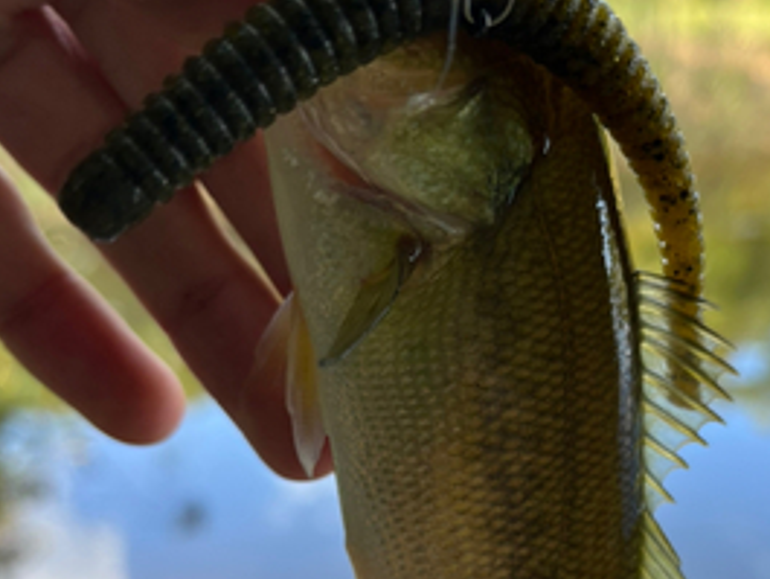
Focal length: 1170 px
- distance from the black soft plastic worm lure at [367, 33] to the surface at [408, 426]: 6.4cm
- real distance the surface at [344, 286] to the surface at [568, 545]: 5.7cm
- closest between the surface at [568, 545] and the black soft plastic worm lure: the black soft plastic worm lure
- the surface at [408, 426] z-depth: 19.1cm
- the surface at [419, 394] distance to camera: 18.9cm
